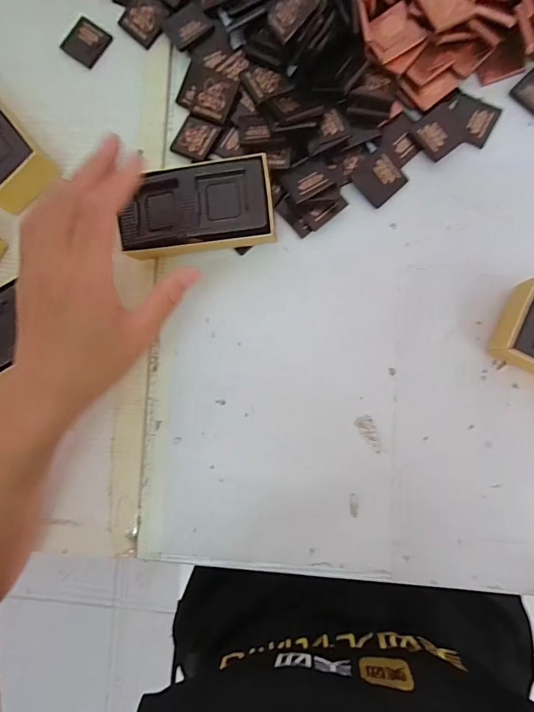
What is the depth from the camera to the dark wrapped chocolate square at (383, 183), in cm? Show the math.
Edges: (361, 160), (393, 196)
Physical size parallel to the image plane: about 3.7 cm
Apparent size = sqrt((393 - 361)^2 + (196 - 160)^2) = 48 px
Focal length: about 380 px
Depth = focal length * physical size / apparent size = 380 * 3.7 / 48 = 29.3 cm
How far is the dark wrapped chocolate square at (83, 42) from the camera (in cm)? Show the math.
Edges: (98, 26), (74, 60)
Physical size parallel to the image plane: about 3.5 cm
Apparent size = sqrt((98 - 74)^2 + (60 - 26)^2) = 42 px
Depth = focal length * physical size / apparent size = 380 * 3.5 / 42 = 31.7 cm
